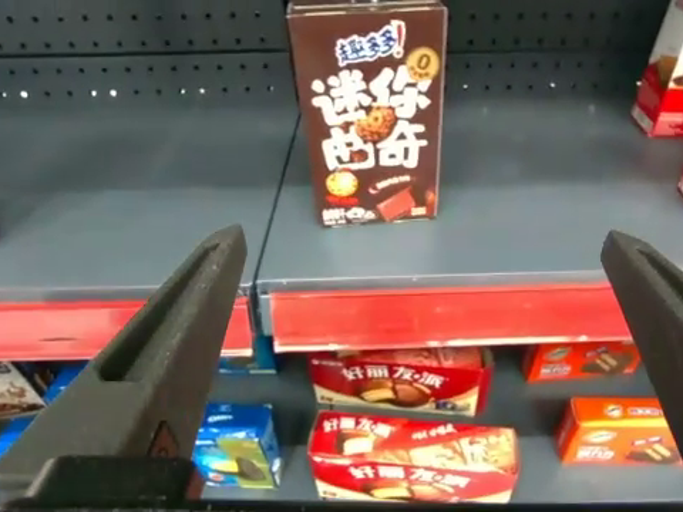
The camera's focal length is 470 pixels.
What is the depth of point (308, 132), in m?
0.291
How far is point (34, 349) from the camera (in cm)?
30.8
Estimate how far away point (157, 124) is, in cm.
47.4
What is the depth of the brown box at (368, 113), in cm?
29.3
